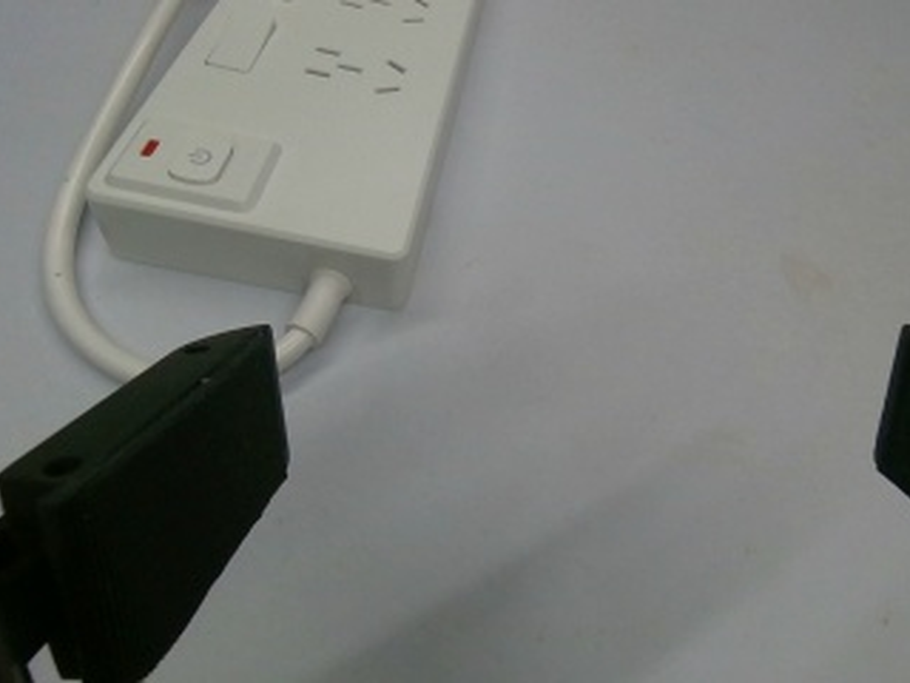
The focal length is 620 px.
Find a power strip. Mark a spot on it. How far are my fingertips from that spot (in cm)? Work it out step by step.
Where the fingertips would meet: pixel (593, 382), depth ≈ 11.4 cm
Power strip: pixel (263, 183), depth ≈ 17.1 cm
Forward = object depth - fingertip depth = 17.1 - 11.4 = 5.7 cm
Right of the fingertips ≈ -8.7 cm
Down from the fingertips ≈ -5.2 cm
Straight-line distance = √(forward² + right² + down²) = √(5.7² + (-8.7)² + (-5.2)²) = 11.6 cm
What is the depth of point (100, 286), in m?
0.170
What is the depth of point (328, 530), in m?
0.148
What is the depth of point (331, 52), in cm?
20.8
